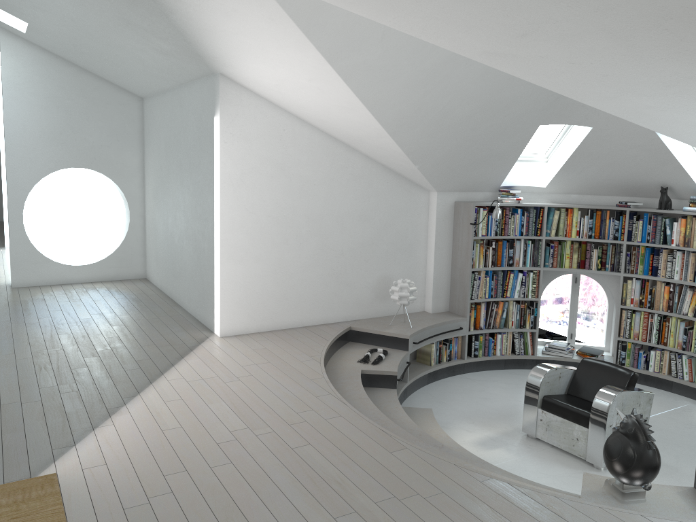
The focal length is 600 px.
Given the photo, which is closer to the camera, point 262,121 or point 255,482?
point 255,482

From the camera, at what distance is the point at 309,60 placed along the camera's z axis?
4.51 m

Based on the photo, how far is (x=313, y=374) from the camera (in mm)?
5133

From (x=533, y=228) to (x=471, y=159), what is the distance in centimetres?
139

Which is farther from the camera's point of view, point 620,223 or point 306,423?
point 620,223

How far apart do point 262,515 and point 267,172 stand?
3.75m

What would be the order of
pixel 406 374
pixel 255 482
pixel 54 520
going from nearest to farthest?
1. pixel 54 520
2. pixel 255 482
3. pixel 406 374

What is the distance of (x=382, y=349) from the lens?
6.33 metres

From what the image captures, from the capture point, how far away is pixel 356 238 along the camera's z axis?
6792 millimetres

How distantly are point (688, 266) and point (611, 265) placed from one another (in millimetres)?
806

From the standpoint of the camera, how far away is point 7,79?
775cm

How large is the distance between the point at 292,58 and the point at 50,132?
16.3ft

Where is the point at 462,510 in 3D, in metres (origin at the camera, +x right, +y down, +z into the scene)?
(0.60, 1.41, 3.17)

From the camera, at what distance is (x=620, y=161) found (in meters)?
6.68

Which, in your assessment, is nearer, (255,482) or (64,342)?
(255,482)

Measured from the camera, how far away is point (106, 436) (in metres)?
3.90

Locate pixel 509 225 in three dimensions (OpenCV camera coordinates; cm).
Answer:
(194, -21, 726)

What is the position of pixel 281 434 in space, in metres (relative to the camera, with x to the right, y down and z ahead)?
(-0.44, 1.27, 3.99)

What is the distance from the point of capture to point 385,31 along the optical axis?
4247mm

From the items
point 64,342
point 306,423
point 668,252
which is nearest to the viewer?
point 306,423

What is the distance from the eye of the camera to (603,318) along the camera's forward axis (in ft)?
75.8

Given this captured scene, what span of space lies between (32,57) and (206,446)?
638cm

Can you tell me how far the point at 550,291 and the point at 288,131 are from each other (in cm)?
1842
